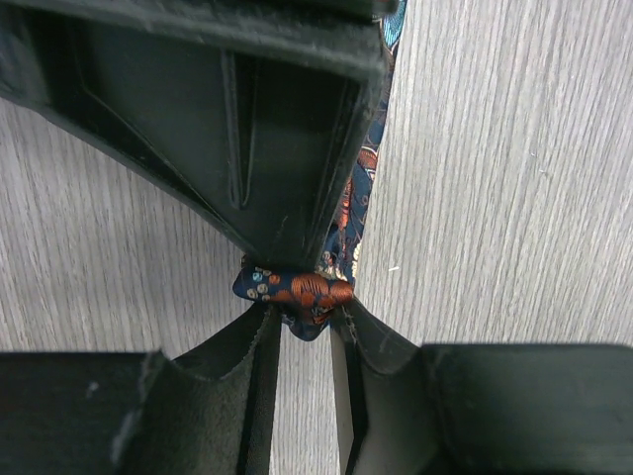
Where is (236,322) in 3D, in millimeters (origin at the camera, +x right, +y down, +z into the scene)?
(-21, 21, 101)

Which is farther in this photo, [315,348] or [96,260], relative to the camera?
[315,348]

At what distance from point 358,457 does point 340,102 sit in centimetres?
6.6

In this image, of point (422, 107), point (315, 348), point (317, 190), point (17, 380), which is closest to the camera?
point (17, 380)

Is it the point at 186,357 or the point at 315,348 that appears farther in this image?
the point at 315,348

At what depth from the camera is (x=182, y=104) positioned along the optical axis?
7.7 centimetres

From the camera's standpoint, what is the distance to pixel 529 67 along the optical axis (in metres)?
0.139

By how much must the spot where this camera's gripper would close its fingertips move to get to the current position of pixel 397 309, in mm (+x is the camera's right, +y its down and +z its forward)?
(38, 12, 18)

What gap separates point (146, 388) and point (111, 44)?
0.065 meters

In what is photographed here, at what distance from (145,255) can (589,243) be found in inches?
7.27

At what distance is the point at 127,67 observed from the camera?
72mm

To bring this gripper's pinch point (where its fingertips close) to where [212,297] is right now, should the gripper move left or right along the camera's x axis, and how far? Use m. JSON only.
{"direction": "left", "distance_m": 0.039}

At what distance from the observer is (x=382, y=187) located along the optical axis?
149mm

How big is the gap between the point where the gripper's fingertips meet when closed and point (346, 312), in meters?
0.043

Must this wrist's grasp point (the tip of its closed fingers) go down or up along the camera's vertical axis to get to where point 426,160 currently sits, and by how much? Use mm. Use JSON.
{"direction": "up", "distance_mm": 48}

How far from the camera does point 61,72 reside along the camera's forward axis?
71mm

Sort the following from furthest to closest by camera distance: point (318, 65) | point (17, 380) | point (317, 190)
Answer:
point (317, 190) → point (318, 65) → point (17, 380)

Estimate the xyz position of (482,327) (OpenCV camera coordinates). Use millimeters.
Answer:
(75, 40, 175)

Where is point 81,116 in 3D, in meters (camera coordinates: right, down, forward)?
(-0.047, -0.025, 0.077)

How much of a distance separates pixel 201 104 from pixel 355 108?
32mm

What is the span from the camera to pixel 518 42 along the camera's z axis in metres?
0.136

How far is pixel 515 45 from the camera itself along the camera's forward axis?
0.136 metres

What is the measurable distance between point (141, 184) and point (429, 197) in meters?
0.108

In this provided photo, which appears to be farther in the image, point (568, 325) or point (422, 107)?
point (568, 325)

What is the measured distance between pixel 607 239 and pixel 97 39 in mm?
196

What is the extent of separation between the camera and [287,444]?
18.7 cm

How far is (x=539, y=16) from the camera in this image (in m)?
0.134
